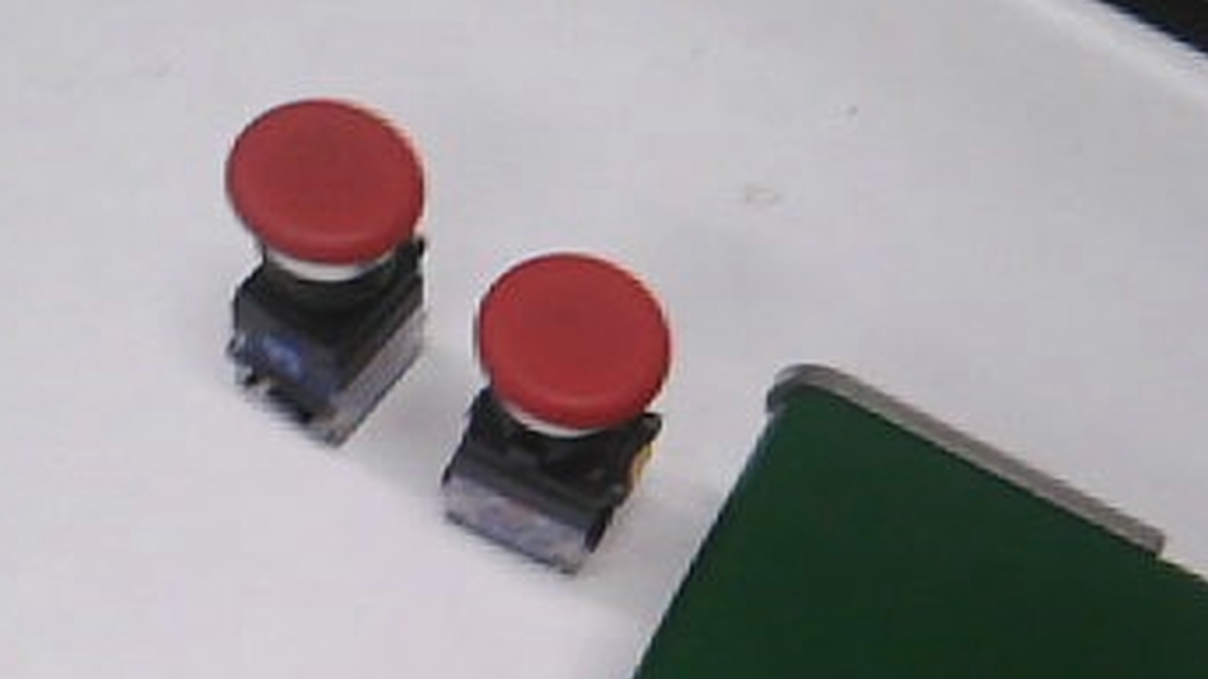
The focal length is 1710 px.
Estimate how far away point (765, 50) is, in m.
0.461
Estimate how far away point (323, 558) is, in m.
0.381
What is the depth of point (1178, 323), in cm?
44.5
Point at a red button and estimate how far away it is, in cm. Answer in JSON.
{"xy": [327, 183], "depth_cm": 33.2}
